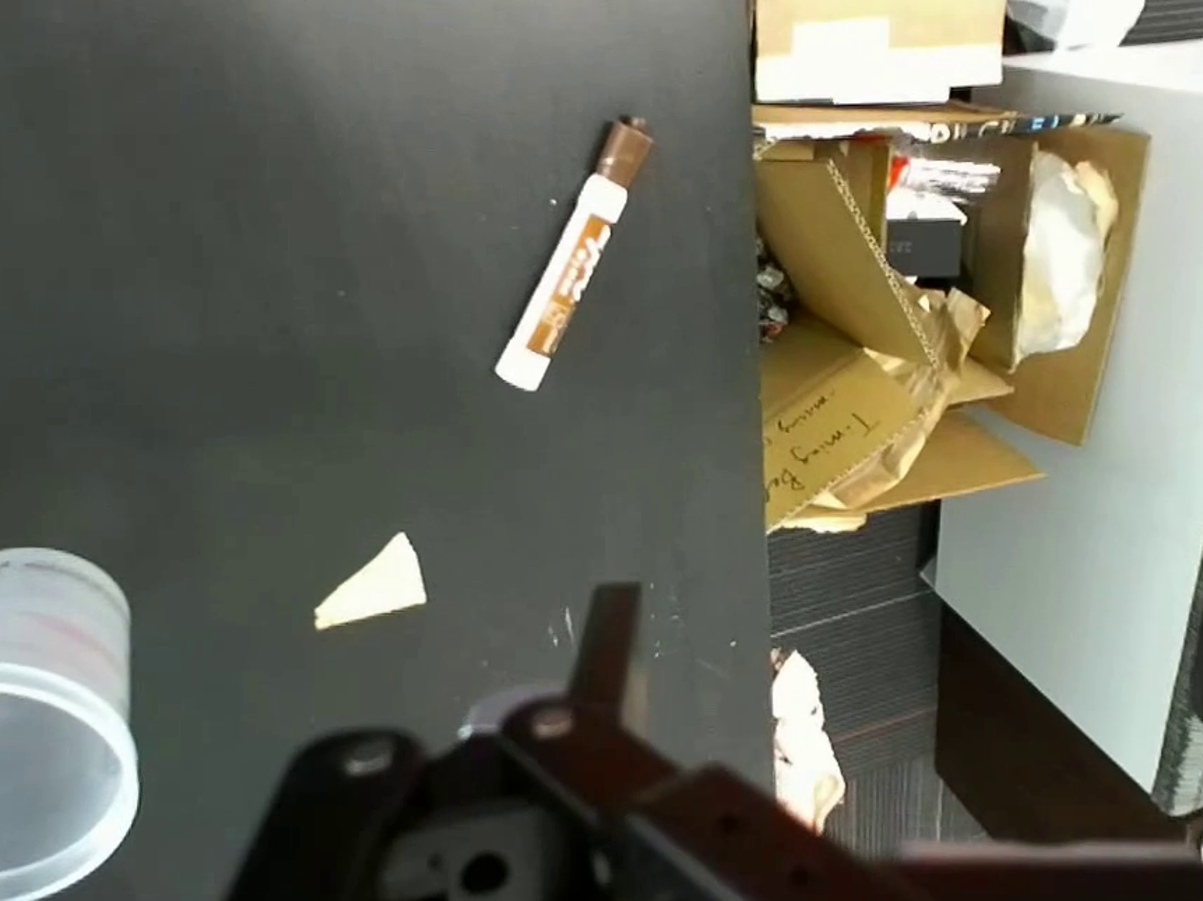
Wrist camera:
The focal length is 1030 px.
I'm curious how wide the cardboard box at column 1055, row 379 is.
[a] 24.3 cm
[b] 16.8 cm
[b]

How big is the cardboard box at column 1055, row 379 along its longest side?
[a] 32.5 cm
[b] 62.9 cm
[c] 121.9 cm
[d] 236.1 cm
[a]

